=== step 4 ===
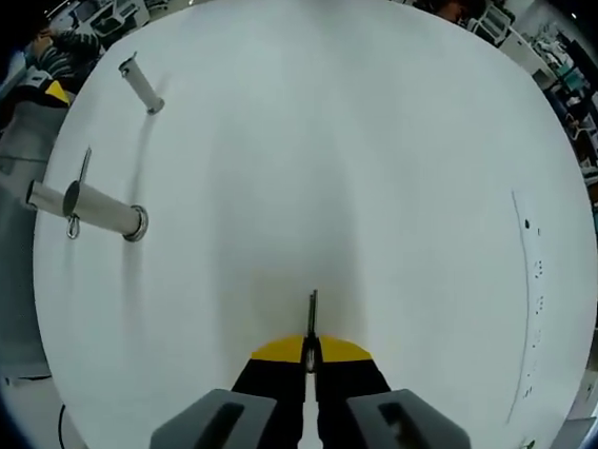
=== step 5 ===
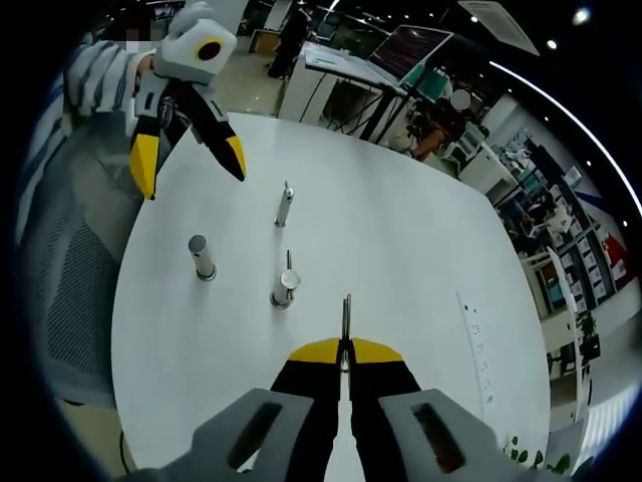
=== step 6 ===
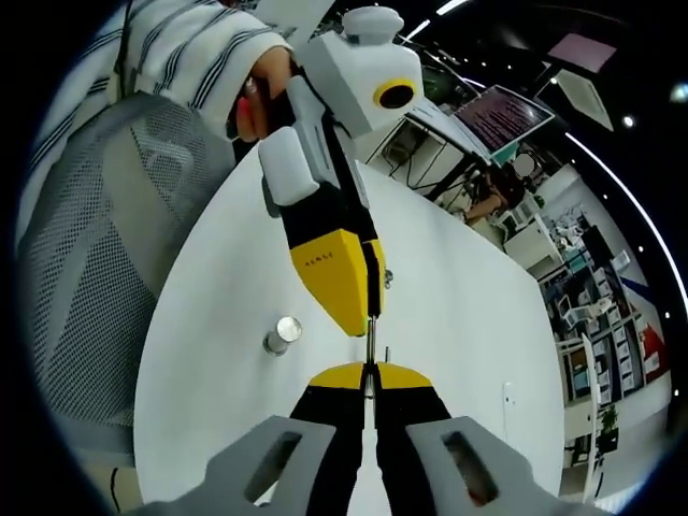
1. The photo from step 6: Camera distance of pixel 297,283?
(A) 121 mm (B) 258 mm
B
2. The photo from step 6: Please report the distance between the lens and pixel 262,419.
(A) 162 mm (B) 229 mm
A
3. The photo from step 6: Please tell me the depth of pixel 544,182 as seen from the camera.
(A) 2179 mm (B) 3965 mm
B
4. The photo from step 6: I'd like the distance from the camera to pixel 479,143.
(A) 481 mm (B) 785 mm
A
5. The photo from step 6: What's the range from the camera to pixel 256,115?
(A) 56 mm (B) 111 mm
B
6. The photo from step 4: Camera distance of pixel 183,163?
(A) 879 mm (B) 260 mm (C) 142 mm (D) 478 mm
C
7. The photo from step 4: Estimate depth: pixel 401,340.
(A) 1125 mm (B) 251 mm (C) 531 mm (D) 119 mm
D
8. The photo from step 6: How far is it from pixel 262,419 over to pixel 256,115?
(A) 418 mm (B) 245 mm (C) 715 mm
B
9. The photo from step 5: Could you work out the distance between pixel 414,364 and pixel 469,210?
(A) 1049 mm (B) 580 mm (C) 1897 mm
B
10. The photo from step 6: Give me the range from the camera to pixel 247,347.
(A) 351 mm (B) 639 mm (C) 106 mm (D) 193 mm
D
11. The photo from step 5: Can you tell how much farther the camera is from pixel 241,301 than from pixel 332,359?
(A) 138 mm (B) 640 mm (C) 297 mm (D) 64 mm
A
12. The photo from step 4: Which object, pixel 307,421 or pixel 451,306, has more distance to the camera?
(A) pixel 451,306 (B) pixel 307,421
A
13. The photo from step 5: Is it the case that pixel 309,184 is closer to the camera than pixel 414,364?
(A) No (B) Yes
A
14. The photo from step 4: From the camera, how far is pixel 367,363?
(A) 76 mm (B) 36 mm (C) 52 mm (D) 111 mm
A
